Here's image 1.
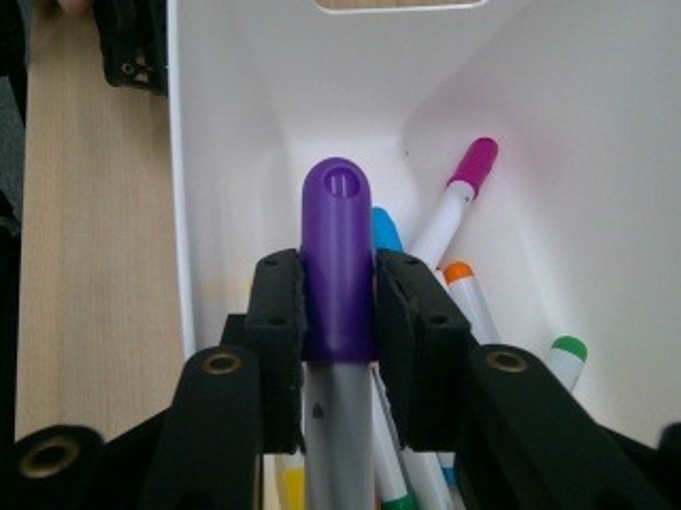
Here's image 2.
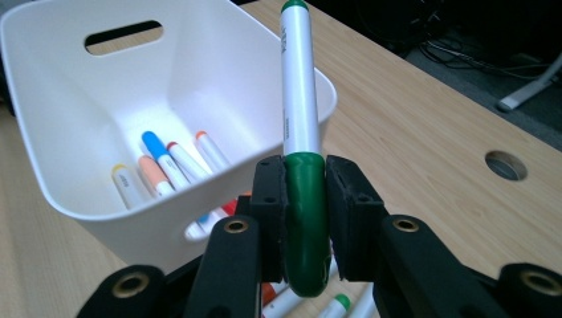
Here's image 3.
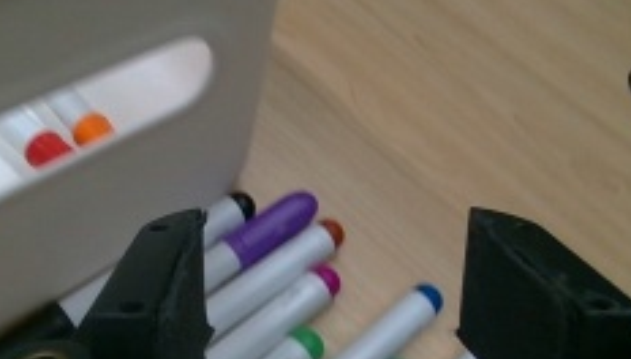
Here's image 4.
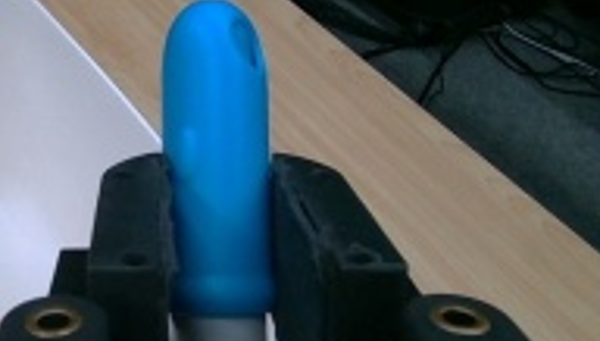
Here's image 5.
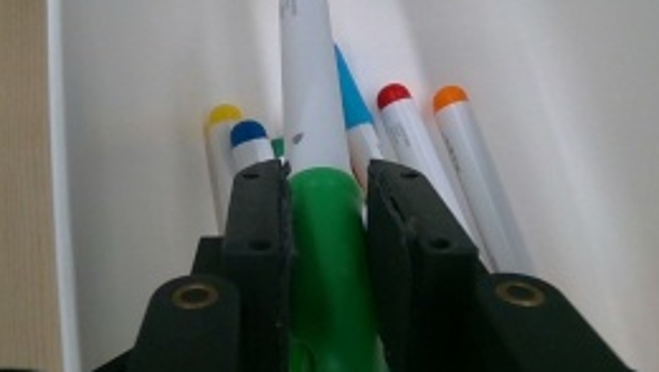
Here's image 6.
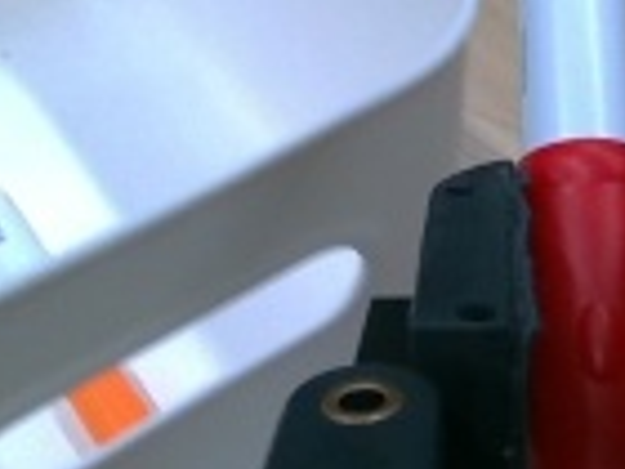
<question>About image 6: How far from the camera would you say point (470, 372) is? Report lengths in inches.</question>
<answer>The camera is separated from point (470, 372) by 2.9 inches.</answer>
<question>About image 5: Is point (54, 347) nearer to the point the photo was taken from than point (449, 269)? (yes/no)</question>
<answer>no</answer>
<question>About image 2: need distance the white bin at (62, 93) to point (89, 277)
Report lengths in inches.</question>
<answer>As the crow flies, the white bin at (62, 93) to point (89, 277) is 7.2 inches.</answer>
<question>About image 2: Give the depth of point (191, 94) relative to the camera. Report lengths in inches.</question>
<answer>Seen from the camera, point (191, 94) lies at a depth of 15.4 inches.</answer>
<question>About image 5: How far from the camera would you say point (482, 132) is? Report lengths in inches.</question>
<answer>Point (482, 132) has a depth from the camera of 9.7 inches.</answer>
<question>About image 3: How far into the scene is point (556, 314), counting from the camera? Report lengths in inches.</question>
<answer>The estimated depth of point (556, 314) from the camera is 2.9 inches.</answer>
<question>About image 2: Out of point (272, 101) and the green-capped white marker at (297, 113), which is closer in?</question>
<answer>Measured from the camera, the closer of point (272, 101) and the green-capped white marker at (297, 113) is the green-capped white marker at (297, 113).</answer>
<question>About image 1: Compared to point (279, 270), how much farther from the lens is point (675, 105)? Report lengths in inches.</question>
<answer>The distance from the camera to point (675, 105) exceeds that to point (279, 270) by 3.5 inches.</answer>
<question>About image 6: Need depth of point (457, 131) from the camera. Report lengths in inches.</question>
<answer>The depth of point (457, 131) is 8.3 inches.</answer>
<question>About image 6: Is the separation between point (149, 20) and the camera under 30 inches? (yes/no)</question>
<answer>yes</answer>
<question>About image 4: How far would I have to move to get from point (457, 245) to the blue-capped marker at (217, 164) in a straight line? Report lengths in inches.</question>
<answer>Straight-line distance, point (457, 245) to the blue-capped marker at (217, 164): 15.3 inches.</answer>
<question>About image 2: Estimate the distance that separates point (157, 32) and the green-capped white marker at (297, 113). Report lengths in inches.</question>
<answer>Going straight from point (157, 32) to the green-capped white marker at (297, 113) covers 19.9 inches.</answer>
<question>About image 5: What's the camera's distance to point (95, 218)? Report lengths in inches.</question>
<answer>Point (95, 218) lies at roughly 3.4 inches from the camera.</answer>
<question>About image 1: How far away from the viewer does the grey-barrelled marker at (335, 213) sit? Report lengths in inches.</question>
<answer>The estimated depth of the grey-barrelled marker at (335, 213) from the camera is 4.5 inches.</answer>
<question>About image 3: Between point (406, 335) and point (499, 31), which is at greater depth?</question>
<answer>Measured from the camera, the farther of point (406, 335) and point (499, 31) is point (499, 31).</answer>
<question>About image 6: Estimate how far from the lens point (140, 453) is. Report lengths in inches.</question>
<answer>The estimated depth of point (140, 453) from the camera is 8.5 inches.</answer>
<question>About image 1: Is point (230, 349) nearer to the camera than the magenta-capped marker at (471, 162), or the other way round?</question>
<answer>The nearer to the camera, of the magenta-capped marker at (471, 162) and point (230, 349), is point (230, 349).</answer>
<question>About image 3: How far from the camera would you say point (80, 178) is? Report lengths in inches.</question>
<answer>Point (80, 178) has a depth from the camera of 6.6 inches.</answer>
